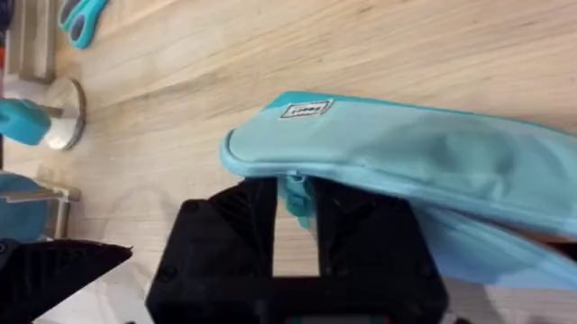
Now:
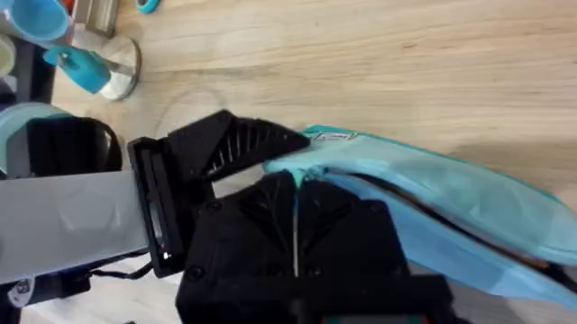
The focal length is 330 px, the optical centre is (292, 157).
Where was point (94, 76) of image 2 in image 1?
[29, 125]
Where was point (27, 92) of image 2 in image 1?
out of view
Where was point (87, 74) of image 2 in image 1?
[20, 124]
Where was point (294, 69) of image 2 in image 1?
[244, 68]
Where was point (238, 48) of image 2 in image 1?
[181, 60]
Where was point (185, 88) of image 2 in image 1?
[134, 118]
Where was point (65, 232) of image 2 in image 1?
out of view
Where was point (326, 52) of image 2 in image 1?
[276, 40]
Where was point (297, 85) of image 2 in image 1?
[252, 84]
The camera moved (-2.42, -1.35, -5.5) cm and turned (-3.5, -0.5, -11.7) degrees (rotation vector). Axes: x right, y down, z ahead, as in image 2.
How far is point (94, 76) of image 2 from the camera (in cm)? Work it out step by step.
Same point in image 1: (29, 125)
Lens distortion: small
Corrected for the turn = (29, 125) rotated by (3.5, 0.5, 11.7) degrees = (44, 52)
Shift in x = 44 - 94 = -50 px
Pixels from centre = 44 - 292 = -248 px
Depth = (focal length · move right - pixels from centre · move ahead) / shift = (330 · (-2.42) - (-248) · (-5.5)) / (-50) = (-798.6 - 1364) / (-50) = -2162.6 / (-50) = 43.3 cm
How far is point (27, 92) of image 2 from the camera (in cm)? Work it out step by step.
Same point in image 1: out of view, so can't triangulate
Estimated depth ≈ 107.4 cm
